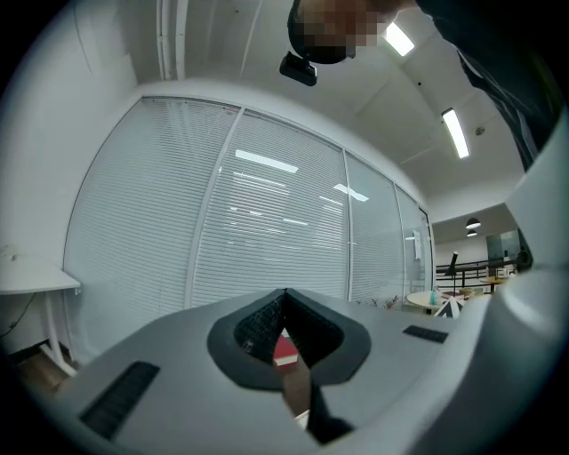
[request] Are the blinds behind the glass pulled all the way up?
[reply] No, the blinds are lowered and cover the glass panels.
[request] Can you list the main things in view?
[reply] In view are a grey gripper with black fingertips, glass panels with blinds, ceiling lights, white walls, tables, a red object behind the fingers, and part of a person.
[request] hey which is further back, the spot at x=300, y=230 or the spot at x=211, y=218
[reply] spot at x=300, y=230
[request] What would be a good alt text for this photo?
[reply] A fisheye view from a gripper in an office-like room, facing a glass partition with blinds while a person leans in from above.
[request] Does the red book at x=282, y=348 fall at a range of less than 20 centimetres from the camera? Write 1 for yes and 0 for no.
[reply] 0
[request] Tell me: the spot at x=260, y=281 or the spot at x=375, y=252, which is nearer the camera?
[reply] spot at x=260, y=281
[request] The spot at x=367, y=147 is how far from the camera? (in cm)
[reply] 155.6
